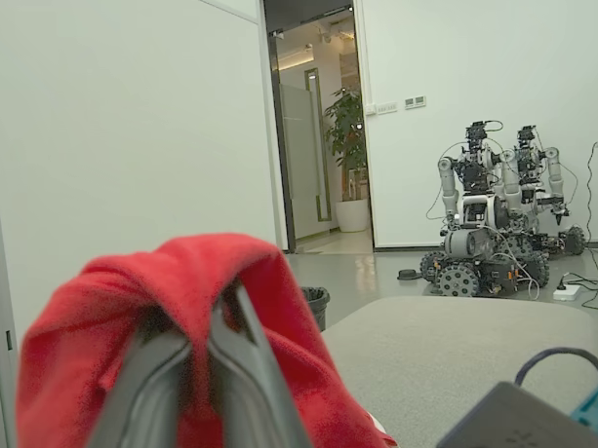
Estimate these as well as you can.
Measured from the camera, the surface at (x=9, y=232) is 0.75 meters away.
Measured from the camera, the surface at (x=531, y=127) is 3.65 meters away.
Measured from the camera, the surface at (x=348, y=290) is 3.11 meters away.
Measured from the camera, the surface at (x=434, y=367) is 0.85 meters away.
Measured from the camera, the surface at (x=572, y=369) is 0.84 meters away.
